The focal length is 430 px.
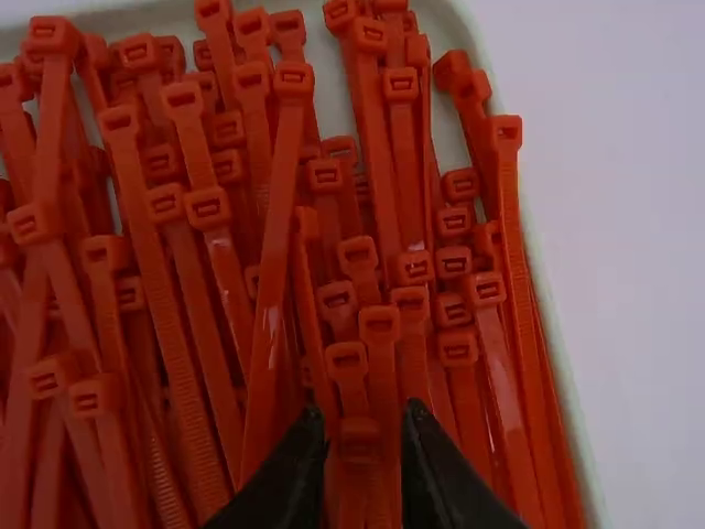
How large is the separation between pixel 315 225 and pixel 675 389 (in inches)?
4.41

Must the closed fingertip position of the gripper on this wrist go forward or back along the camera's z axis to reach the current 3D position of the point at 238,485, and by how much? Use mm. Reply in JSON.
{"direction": "back", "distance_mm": 34}

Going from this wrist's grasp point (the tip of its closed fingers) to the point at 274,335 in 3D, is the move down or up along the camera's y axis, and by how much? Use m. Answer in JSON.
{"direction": "up", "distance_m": 0.019}

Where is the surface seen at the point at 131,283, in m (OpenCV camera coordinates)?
(-0.053, 0.003, 0.097)

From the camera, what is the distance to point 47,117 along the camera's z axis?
102mm

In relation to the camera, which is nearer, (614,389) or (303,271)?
(303,271)

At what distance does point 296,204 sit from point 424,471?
0.07 meters

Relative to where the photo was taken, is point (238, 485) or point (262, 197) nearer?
point (238, 485)

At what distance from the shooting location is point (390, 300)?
103mm

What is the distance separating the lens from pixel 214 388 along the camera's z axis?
9.6cm

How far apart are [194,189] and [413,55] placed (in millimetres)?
66

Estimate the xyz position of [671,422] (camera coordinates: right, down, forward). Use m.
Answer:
(0.088, 0.044, 0.121)

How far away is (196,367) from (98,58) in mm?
80

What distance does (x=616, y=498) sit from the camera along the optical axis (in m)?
0.12

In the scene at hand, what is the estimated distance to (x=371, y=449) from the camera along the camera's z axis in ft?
0.31

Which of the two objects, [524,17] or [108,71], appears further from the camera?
[524,17]

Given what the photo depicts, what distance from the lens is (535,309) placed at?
109mm

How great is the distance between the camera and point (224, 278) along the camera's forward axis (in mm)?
98

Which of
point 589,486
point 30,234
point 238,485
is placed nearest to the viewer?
point 238,485

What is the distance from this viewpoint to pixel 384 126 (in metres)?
0.11

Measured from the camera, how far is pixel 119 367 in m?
0.10

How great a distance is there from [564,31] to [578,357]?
0.10 meters

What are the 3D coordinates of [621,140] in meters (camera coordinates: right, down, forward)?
(0.078, -0.038, 0.127)

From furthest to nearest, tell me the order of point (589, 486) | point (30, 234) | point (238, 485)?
point (589, 486), point (30, 234), point (238, 485)

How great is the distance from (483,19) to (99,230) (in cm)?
12.3

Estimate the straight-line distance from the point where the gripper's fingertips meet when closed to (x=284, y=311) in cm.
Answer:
3.1

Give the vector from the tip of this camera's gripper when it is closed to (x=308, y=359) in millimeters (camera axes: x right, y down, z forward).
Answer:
(-13, -13, 5)
